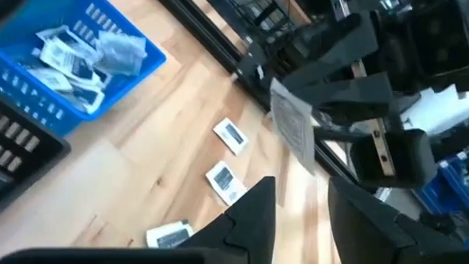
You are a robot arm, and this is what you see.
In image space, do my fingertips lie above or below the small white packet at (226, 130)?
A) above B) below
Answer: B
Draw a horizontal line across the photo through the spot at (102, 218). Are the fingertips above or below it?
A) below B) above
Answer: B
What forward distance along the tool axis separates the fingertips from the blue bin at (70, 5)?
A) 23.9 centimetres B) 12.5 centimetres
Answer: A
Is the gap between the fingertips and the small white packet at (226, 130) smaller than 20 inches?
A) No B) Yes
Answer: B
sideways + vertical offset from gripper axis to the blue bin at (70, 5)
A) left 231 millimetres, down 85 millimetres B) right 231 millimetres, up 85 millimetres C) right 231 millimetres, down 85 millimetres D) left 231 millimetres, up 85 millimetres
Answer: D
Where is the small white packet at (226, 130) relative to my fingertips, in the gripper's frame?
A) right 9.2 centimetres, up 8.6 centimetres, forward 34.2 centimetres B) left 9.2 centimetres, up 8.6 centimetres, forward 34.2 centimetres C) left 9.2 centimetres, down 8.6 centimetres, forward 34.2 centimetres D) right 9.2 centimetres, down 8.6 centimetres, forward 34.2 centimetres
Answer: C
